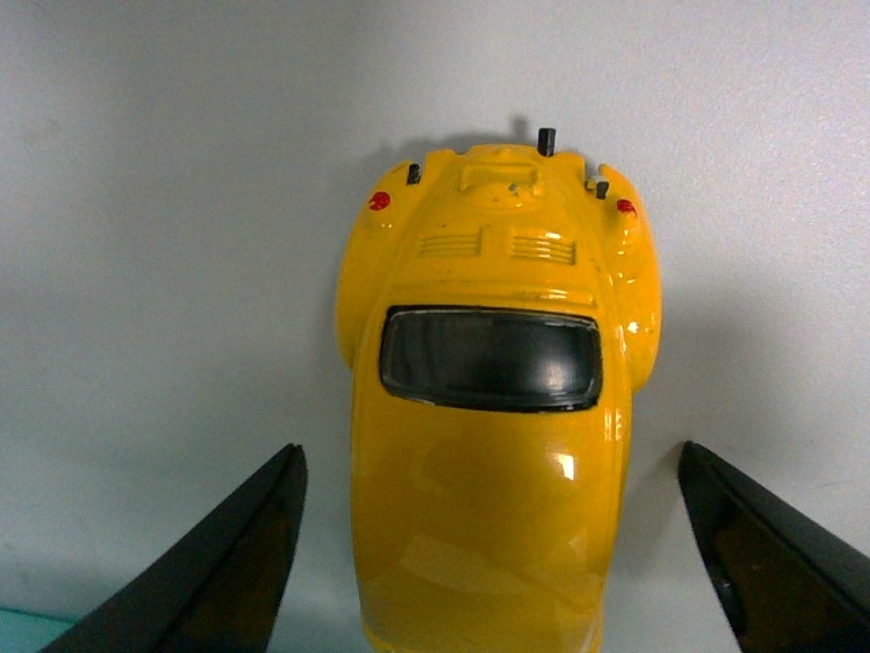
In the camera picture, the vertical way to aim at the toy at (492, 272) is up.
